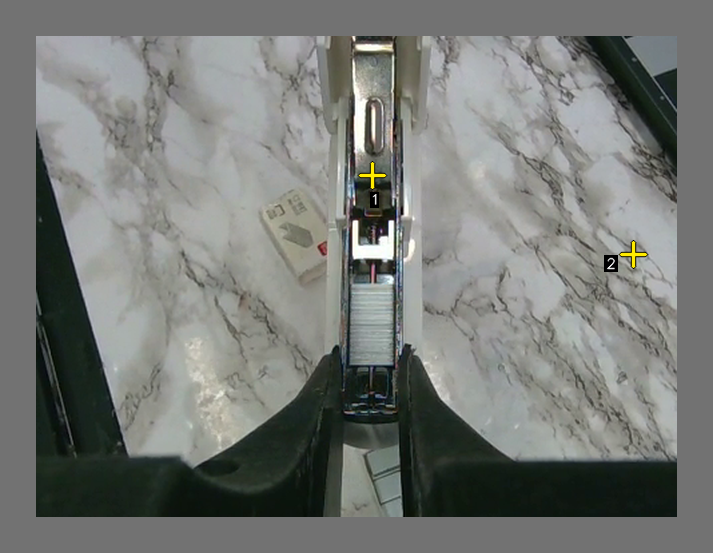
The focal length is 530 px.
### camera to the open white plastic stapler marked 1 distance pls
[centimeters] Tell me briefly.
Maybe 14.3 centimeters.

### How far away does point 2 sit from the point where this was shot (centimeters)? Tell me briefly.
31.9 centimeters, roughly.

